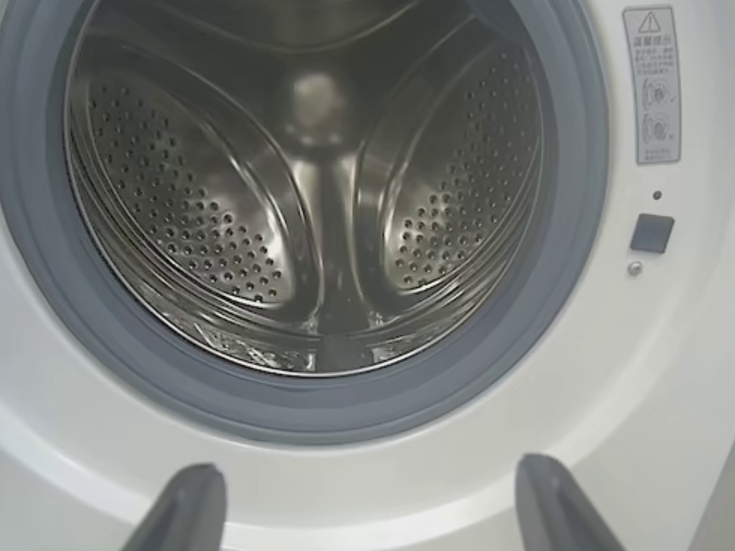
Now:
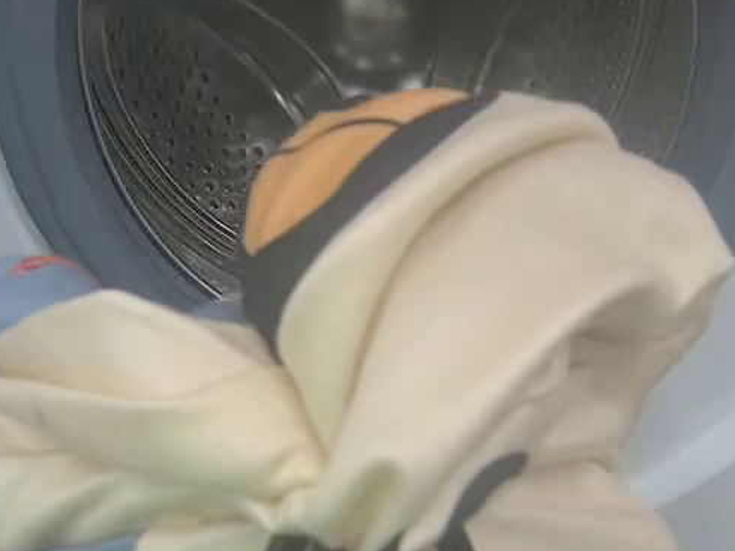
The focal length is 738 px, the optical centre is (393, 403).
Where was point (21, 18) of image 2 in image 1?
[23, 97]
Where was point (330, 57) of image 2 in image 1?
[280, 134]
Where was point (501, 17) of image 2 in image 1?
[425, 111]
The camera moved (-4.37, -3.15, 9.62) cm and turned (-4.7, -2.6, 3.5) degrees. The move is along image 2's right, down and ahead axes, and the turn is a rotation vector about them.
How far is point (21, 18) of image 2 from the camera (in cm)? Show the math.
In image 1: (23, 97)
Lens distortion: too large to triangulate
Depth by eye ≈ 27.3 cm
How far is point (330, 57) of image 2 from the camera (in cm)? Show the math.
In image 1: (280, 134)
Lens distortion: small
Without the rotation = (280, 134) rotated by (4.7, 2.6, -3.5) degrees = (292, 72)
Parallax in x = 292 - 330 = -38 px
Pixels from centre = 292 - 393 = -101 px
Depth = (focal length * move right - pixels from centre * move ahead) / parallax = (738 * (-4.37) - (-101) * 9.62) / (-38) = (-3225.06 - (-971.62)) / (-38) = -2253.44 / (-38) = 59.3 cm
